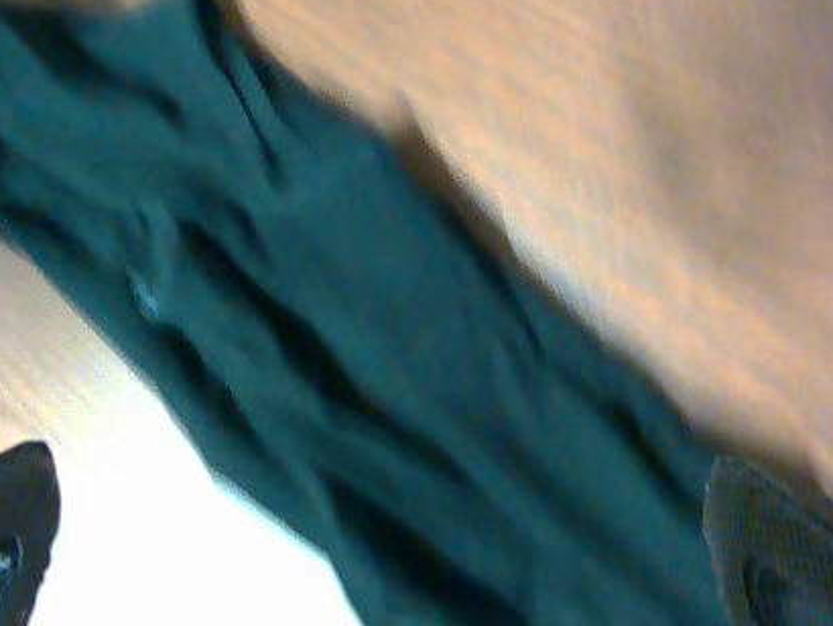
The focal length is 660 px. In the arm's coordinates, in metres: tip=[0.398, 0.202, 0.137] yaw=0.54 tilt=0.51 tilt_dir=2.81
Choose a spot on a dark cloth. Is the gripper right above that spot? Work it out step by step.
Dark cloth: at (419, 413)
Where the gripper would land: (519, 340)
Offset right in the picture ≈ -0.036 m
Offset up in the picture ≈ -0.030 m
Picture right, in the arm's axes = (cos(yaw), sin(yaw)) = (cos(0.54), sin(0.54)) = (0.858, 0.514)
Picture up, in the arm's axes = (-sin(yaw), cos(yaw)) = (-0.514, 0.858)
Move = offset right × picture right + offset up × picture up = -0.036 × (0.858, 0.514) + (-0.030) × (-0.514, 0.858) = (-0.015, -0.044) m
Target = tip + move = (0.398, 0.202) + (-0.015, -0.044) = (0.383, 0.158) m
Length of the move = √((-0.015)² + (-0.044)²) = 0.046 m
Lined up (within 0.02 m)? 0.046 ≥ 0.02, so no
